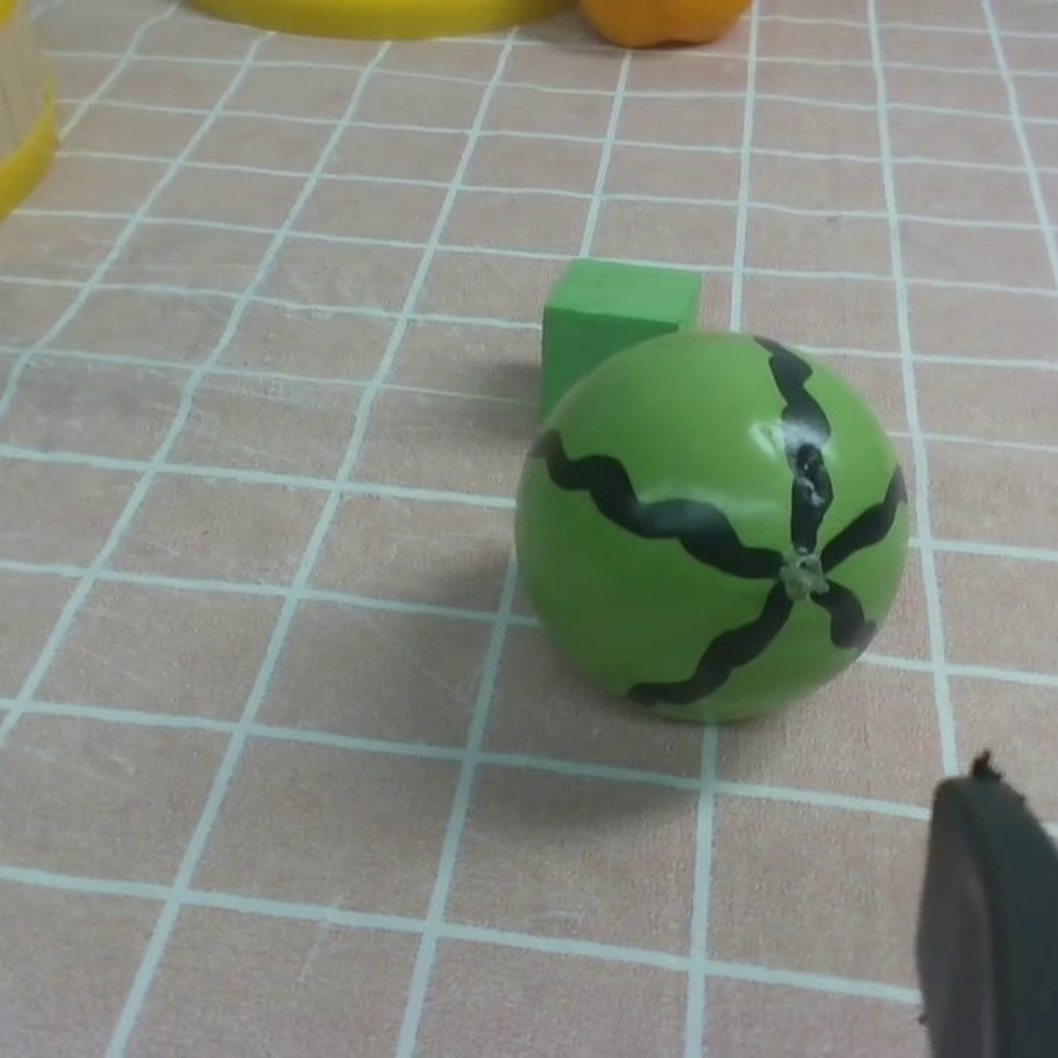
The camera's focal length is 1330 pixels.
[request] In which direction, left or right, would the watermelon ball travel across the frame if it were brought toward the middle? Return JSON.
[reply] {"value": "left"}
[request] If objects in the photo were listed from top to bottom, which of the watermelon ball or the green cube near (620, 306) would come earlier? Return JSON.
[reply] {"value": "the green cube"}
